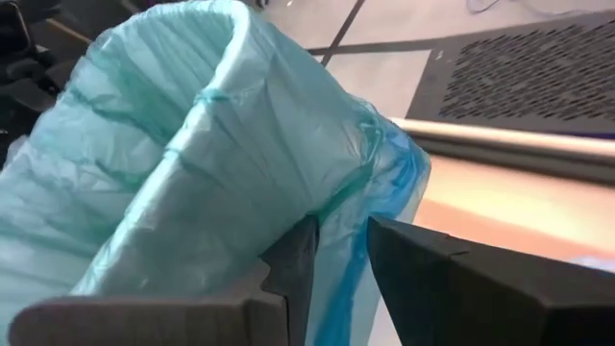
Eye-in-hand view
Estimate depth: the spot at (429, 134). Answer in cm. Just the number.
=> 36.3
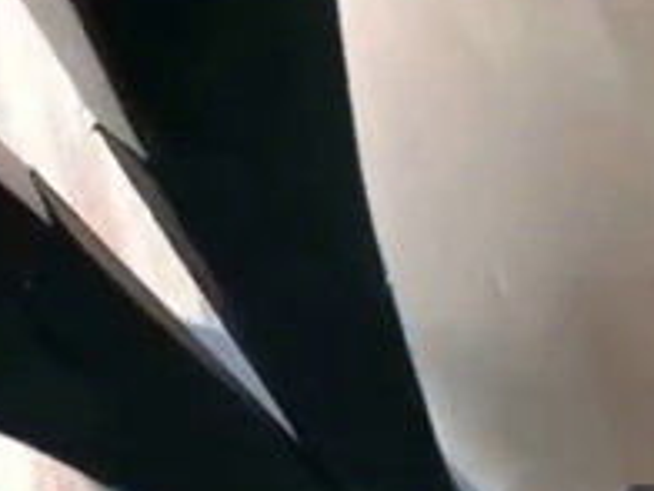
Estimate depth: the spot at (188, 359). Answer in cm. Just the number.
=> 8.4
